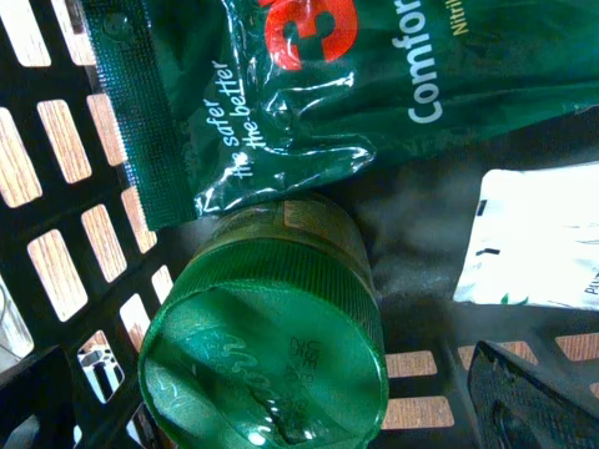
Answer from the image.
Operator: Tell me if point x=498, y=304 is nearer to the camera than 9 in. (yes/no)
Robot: yes
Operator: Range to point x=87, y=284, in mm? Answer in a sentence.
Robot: The estimated depth of point x=87, y=284 from the camera is 121 mm.
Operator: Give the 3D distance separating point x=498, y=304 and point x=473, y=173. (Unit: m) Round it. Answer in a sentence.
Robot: Measured in 3D, the distance from point x=498, y=304 to point x=473, y=173 is 0.06 m.
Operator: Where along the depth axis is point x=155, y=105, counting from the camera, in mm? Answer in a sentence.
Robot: In camera coordinates, point x=155, y=105 has a depth of 139 mm.
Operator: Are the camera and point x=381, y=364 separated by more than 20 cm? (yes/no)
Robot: no
